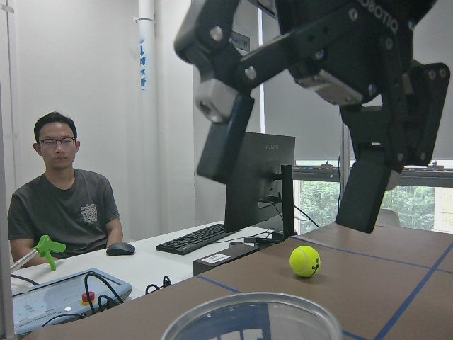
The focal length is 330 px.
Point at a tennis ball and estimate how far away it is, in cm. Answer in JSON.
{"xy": [304, 258], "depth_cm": 72.7}
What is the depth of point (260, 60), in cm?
14.9
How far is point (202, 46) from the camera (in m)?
0.141
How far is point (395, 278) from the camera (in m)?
0.728
